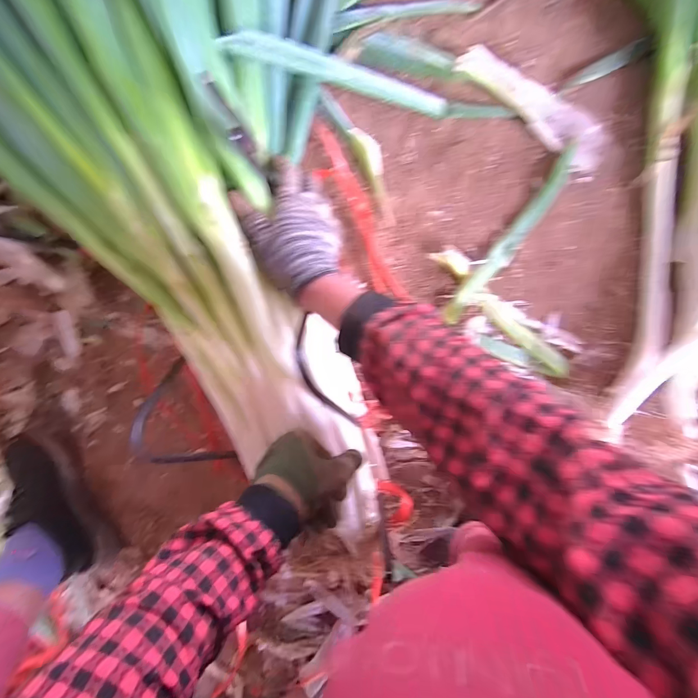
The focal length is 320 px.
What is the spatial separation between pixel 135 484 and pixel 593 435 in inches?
26.07

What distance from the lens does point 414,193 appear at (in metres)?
0.430

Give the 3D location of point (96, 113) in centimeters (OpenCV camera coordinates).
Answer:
(-20.9, -19.5, 27.0)

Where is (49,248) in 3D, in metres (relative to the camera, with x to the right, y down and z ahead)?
(-0.441, -0.149, 0.478)

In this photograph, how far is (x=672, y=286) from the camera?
1.274 ft

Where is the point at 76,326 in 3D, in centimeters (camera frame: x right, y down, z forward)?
(-42.3, -3.5, 50.4)

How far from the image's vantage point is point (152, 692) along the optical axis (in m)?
0.194

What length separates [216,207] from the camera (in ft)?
0.963

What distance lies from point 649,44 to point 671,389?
0.396m

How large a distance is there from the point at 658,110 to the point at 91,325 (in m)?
0.795

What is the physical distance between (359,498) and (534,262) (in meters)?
0.372

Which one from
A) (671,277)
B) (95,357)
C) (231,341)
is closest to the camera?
(231,341)

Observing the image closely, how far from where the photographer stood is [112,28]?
0.246 metres

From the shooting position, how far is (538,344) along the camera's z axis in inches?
16.67

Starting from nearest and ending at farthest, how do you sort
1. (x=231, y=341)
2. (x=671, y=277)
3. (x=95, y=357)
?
(x=231, y=341) < (x=671, y=277) < (x=95, y=357)

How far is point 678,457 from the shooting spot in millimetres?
375

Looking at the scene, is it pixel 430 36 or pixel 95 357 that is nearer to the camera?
pixel 430 36

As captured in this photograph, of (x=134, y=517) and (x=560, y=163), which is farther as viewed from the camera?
(x=134, y=517)

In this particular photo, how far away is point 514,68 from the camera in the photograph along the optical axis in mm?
402

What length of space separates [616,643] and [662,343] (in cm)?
40.1

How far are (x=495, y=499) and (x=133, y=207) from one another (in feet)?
1.230

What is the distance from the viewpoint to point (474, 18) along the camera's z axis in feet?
1.342

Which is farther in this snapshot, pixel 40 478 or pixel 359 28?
pixel 40 478
